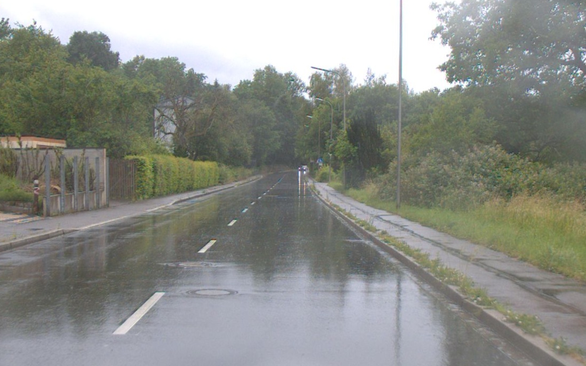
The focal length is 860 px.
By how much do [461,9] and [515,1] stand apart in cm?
381

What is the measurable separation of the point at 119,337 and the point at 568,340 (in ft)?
13.3

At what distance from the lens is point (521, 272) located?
12.3 m

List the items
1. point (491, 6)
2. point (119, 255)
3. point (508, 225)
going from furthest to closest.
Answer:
point (119, 255), point (491, 6), point (508, 225)

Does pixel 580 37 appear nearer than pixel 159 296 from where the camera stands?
No

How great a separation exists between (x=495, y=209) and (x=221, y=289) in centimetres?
1353

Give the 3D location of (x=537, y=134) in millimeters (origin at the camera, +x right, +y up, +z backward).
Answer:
(11479, 2173, -40453)

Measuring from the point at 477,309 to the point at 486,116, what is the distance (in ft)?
92.5

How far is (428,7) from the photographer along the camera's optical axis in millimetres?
40318

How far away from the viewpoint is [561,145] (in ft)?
128

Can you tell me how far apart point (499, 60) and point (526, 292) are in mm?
26651

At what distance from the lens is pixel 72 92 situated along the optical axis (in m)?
46.9

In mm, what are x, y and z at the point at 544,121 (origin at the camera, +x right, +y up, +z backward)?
(11187, 2582, -38282)

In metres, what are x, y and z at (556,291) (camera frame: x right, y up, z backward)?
(3.25, -1.27, -10.63)

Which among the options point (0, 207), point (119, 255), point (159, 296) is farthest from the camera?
point (119, 255)

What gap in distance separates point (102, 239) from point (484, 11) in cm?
2012

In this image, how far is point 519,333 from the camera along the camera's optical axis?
794 centimetres

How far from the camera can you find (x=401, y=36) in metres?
32.0

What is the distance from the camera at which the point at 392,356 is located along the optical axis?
7.41 meters

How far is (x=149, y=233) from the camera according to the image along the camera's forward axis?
4457 centimetres

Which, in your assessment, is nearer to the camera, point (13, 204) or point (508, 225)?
point (508, 225)

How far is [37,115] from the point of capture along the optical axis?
45.1m

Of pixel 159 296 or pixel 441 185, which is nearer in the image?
pixel 159 296
